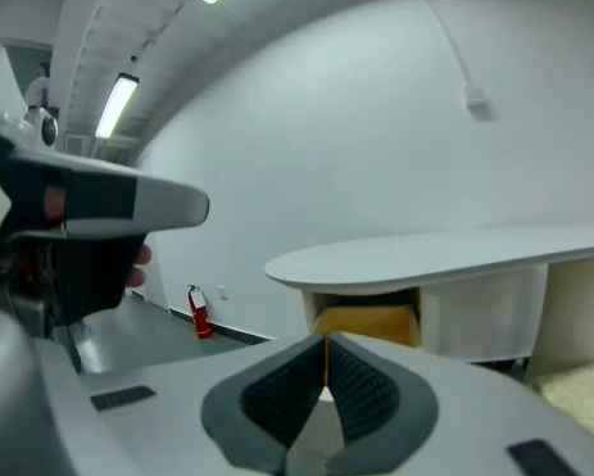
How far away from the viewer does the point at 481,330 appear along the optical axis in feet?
1.838

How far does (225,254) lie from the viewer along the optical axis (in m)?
1.385

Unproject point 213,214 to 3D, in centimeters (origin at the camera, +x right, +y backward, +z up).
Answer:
(-62.3, -141.6, 16.7)

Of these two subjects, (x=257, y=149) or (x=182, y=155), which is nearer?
(x=257, y=149)

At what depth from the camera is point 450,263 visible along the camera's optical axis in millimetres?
250

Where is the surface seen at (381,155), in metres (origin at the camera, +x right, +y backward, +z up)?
(0.368, -0.763, 0.368)

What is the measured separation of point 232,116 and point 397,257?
1425mm

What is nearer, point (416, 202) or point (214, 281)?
point (416, 202)

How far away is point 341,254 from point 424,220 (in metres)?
0.468

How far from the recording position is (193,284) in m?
1.706

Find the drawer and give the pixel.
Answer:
(366,321)

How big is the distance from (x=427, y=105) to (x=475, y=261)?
30.79 inches

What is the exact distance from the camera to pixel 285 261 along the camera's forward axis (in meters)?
0.523

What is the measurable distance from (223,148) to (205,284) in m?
1.080

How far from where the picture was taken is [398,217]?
0.756m

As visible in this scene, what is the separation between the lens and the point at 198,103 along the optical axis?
1.482 meters

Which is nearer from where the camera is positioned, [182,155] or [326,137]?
[326,137]

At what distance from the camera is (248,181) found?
1.196 meters
